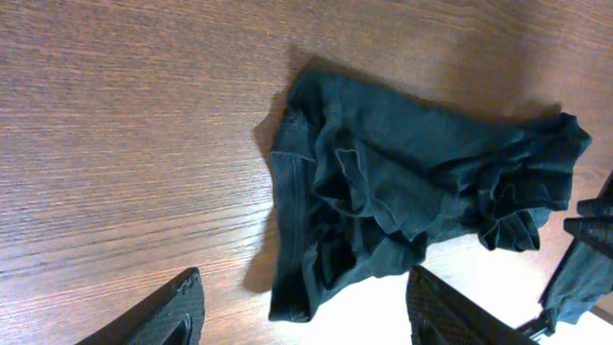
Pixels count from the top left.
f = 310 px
Input: how much distance between gripper fingers and the dark fabric seen at (403,175)
Report lengths in millimeters. Roughly is fine.
Output: 165 mm
